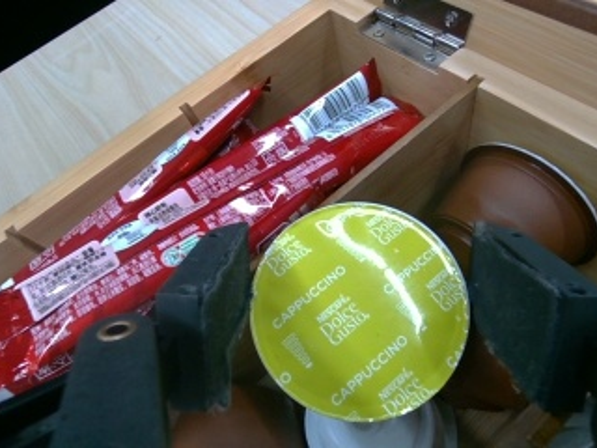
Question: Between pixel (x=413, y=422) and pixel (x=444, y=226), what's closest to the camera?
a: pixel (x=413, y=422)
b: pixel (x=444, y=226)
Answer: a

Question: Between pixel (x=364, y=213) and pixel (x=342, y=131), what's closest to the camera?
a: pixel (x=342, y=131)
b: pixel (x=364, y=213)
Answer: b

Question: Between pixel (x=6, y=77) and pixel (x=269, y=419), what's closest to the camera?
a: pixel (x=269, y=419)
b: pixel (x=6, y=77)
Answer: a

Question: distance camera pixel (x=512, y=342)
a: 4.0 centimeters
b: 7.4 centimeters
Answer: b

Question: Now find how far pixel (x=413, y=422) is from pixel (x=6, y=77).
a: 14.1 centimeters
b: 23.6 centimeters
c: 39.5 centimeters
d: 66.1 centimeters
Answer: c

